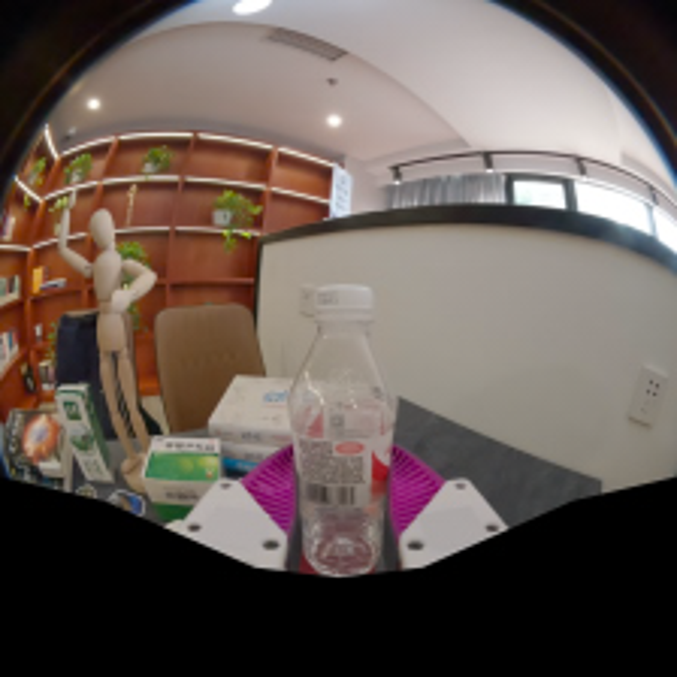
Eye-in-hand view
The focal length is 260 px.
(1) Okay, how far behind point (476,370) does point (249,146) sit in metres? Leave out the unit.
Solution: 1.40
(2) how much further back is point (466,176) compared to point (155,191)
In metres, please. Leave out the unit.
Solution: 0.52
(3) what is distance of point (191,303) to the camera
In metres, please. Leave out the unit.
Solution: 1.97
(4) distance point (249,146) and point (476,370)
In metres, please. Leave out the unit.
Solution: 2.52
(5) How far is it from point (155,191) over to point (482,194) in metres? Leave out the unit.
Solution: 2.93
